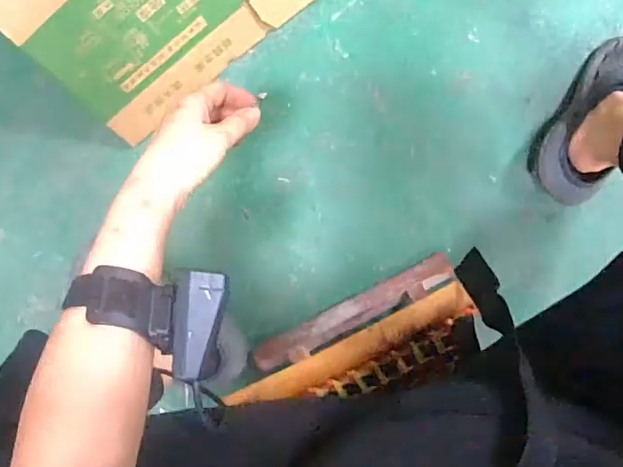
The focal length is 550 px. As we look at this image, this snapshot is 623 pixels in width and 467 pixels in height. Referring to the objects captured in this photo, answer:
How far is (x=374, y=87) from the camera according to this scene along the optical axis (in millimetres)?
663

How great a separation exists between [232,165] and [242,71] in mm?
122

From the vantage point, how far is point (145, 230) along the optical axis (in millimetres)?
321

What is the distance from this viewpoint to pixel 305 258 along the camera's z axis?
0.685 metres

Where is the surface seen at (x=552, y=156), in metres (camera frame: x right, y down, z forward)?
(0.286, -0.088, 0.599)

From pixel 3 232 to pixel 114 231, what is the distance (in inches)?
20.47

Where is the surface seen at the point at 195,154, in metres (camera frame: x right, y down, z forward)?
(-0.078, -0.053, 0.357)

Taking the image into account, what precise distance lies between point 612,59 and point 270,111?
447mm

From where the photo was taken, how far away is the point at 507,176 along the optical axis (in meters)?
0.664

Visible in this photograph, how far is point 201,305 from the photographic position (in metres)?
0.326

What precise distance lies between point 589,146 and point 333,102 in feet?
1.032

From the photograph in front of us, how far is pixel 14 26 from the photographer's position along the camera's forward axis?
0.496 meters

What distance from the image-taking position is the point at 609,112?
1.747ft

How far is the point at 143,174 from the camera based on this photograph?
0.335m

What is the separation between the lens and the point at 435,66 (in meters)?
0.660

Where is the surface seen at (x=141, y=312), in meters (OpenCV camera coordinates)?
(-0.099, 0.047, 0.308)
